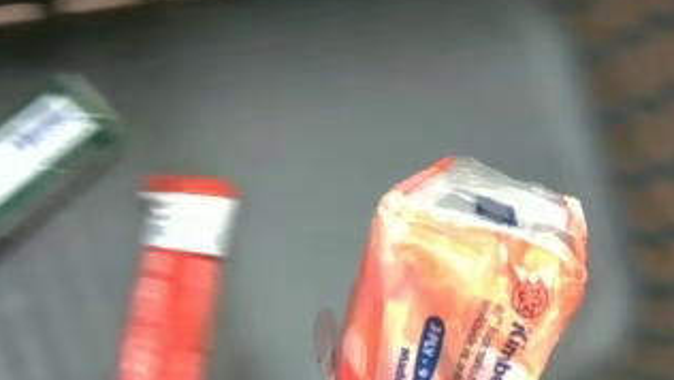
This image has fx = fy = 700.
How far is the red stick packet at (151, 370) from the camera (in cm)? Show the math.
Real size ≈ 3.3 cm
Opposite edges: (119, 366), (204, 378)
Size in the image = √((204 − 119)² + (378 − 366)²) = 86 px
Distance from the camera = focal length × real size ÷ size in the image = 700 × 3.3 ÷ 86 = 26.9 cm
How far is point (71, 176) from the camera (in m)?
0.257
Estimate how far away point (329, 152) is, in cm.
32.3
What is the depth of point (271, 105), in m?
0.313
